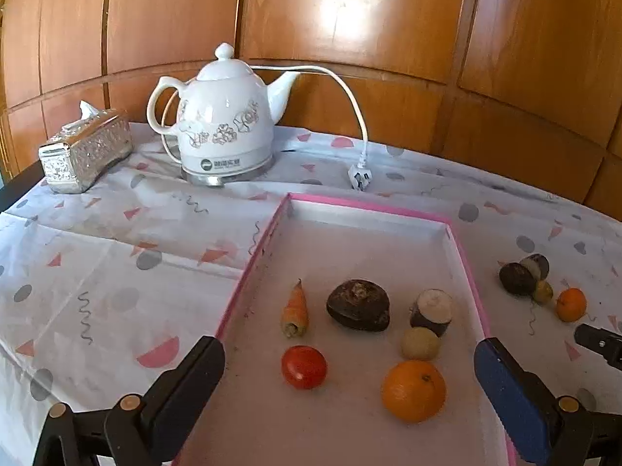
[request] Keeping the white electric kettle visible while masking the dark round fruit at [359, 305], from which side of the image should a card slide in: right or left?
[reply] right
[request] With x increasing rightward in the image, would sorting the list [the white electric kettle, the dark round fruit at [359, 305]] by ascending x leave it unchanged?
[reply] yes
[request] If this scene were split into depth-ordered layers for compositing, would the layer for the dark round fruit at [359, 305] sit above the layer for the white electric kettle?
[reply] yes
[request] If the photo is cropped starting at the lower edge, would the dark round fruit at [359, 305] be removed before the white electric kettle?
[reply] yes
